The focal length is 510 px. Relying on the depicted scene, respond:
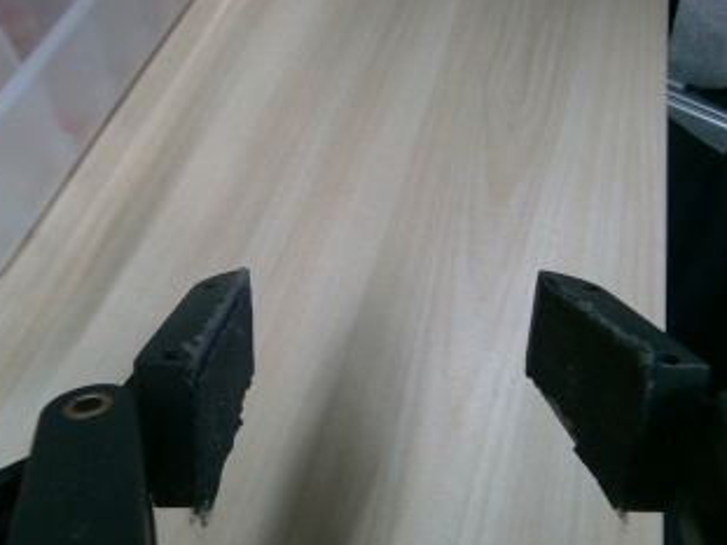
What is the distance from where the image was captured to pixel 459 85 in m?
0.218

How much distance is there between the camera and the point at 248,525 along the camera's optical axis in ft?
0.438

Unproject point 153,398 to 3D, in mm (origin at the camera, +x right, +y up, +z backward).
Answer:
(-28, -17, -65)

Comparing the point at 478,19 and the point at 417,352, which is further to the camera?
the point at 478,19

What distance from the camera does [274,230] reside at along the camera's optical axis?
17.1 centimetres

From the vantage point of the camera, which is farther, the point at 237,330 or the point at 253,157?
the point at 253,157

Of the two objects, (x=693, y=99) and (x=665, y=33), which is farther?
(x=693, y=99)

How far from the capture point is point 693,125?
1303 millimetres

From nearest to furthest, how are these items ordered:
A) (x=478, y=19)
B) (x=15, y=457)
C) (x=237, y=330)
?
(x=237, y=330) → (x=15, y=457) → (x=478, y=19)

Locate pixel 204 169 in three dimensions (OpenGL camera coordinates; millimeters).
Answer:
(-56, 36, -176)

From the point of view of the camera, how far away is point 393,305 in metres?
0.169

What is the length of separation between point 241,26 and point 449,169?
104mm

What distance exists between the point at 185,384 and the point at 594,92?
0.766 ft

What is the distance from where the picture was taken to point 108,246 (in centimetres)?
15.7

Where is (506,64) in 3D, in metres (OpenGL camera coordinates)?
(0.064, 0.093, -0.230)

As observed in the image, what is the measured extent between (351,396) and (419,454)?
2.6cm

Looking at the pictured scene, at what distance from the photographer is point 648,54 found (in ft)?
0.834

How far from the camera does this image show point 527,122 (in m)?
0.217

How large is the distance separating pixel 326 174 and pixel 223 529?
0.391ft

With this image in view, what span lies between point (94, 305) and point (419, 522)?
114 mm

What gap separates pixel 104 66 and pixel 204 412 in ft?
0.435

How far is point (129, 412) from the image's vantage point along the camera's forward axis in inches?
2.46

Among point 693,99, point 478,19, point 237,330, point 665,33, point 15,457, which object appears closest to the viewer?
point 237,330
